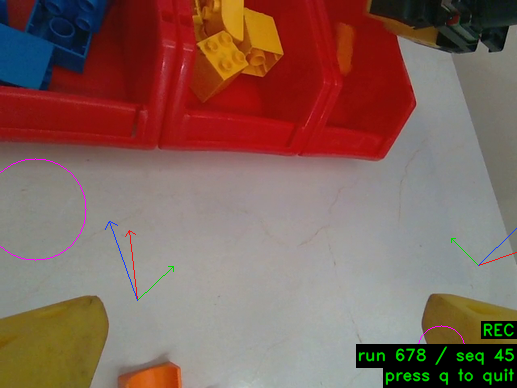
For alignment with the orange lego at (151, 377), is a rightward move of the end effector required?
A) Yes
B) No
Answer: B) No
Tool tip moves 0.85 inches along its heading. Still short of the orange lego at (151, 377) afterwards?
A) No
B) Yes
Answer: B) Yes
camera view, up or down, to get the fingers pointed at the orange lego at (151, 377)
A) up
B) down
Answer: B) down
